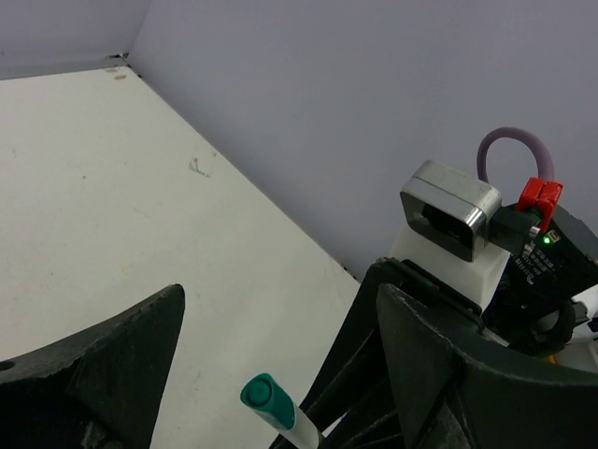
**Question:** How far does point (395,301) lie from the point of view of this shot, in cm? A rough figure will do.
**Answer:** 12

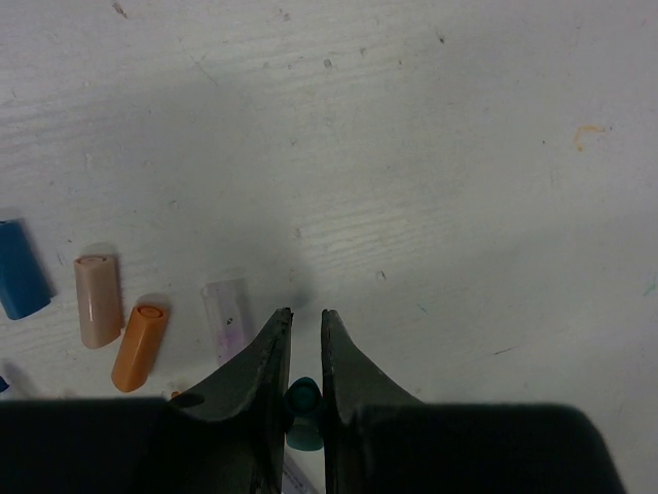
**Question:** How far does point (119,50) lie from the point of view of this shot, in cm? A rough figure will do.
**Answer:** 12

